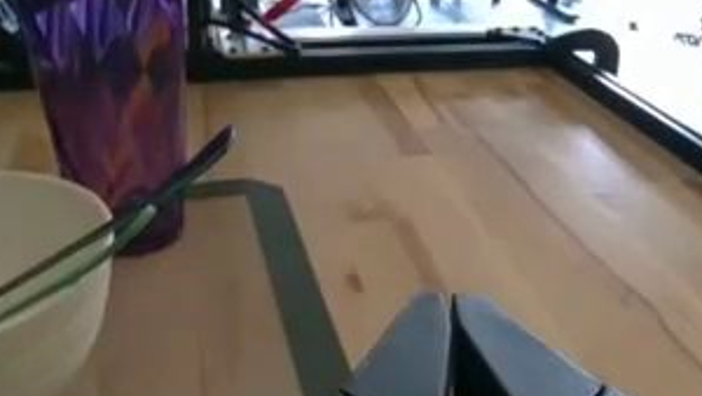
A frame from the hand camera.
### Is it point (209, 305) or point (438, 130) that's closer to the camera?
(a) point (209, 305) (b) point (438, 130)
(a) point (209, 305)

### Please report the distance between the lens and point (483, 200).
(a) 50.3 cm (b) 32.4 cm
(a) 50.3 cm

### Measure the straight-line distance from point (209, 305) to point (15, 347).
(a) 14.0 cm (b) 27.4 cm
(a) 14.0 cm

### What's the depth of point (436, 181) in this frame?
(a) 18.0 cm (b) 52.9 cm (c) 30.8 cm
(b) 52.9 cm

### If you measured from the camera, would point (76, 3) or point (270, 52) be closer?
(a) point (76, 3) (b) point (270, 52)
(a) point (76, 3)

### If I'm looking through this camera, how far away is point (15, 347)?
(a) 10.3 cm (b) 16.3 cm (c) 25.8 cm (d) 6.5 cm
(c) 25.8 cm

